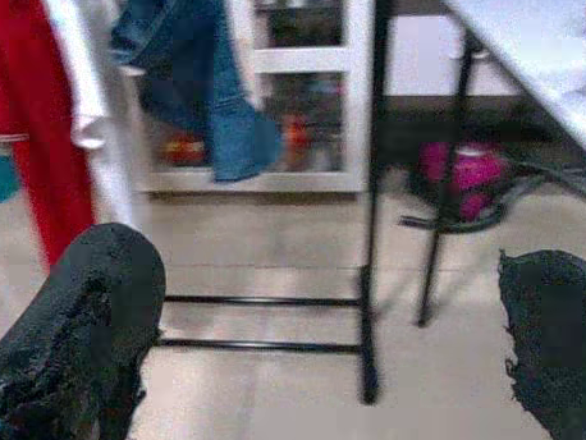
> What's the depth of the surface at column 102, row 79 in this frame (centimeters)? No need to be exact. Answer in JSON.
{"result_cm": 76}
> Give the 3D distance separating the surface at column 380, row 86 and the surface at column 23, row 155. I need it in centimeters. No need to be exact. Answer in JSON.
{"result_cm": 57}
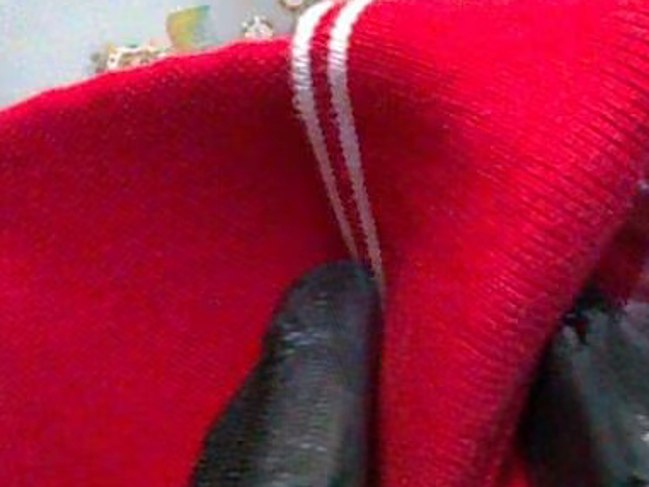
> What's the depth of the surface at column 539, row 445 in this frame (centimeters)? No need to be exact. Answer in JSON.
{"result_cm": 7}
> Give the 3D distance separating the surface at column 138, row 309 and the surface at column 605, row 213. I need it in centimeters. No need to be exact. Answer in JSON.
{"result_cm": 7}
